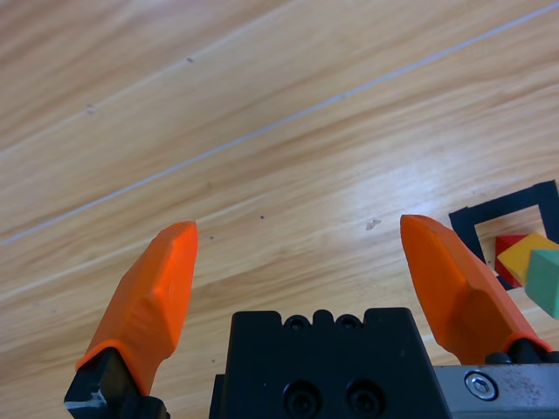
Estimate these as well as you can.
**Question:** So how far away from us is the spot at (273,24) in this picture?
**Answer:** 344 mm.

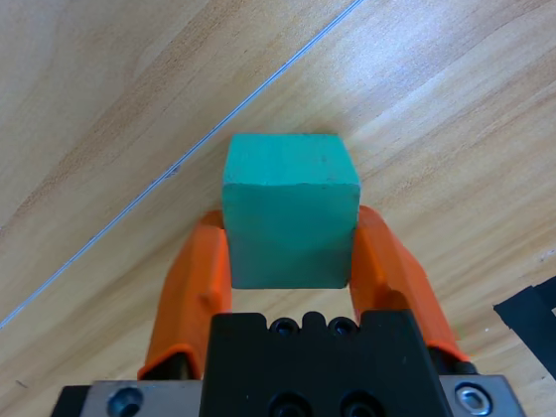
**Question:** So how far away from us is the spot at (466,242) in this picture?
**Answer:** 173 mm.

